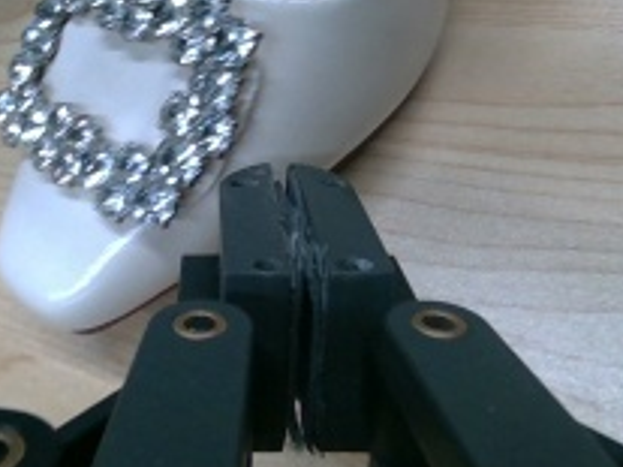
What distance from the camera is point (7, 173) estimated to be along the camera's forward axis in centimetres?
16.3

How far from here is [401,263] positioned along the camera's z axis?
132 millimetres

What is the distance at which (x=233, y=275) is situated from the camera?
76mm

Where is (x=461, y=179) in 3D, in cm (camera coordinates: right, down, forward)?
(3.0, -1.1, 13.6)

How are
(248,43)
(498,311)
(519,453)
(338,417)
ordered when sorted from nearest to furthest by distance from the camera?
(519,453)
(338,417)
(248,43)
(498,311)

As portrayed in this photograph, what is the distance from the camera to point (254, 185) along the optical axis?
4.02 inches

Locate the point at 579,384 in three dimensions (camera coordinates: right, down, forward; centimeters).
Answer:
(4.4, 2.5, 11.8)

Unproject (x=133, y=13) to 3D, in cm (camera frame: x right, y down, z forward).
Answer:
(-3.2, -3.9, 11.1)

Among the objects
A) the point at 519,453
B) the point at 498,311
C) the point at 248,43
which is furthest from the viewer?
the point at 498,311

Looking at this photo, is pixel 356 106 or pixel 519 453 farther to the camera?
pixel 356 106

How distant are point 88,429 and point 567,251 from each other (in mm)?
93

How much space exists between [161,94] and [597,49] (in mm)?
91

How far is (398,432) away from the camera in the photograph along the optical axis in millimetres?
75

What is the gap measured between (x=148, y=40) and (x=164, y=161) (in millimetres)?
22

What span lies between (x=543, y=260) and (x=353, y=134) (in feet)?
0.14

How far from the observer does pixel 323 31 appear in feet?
0.36

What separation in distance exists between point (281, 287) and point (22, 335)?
9.3 centimetres

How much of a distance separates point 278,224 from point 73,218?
47 millimetres

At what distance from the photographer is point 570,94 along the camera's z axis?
138mm

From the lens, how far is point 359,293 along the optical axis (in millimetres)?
77

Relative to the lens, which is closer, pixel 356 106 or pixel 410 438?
pixel 410 438

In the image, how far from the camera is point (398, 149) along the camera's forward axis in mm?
142

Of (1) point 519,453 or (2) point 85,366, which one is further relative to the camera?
(2) point 85,366
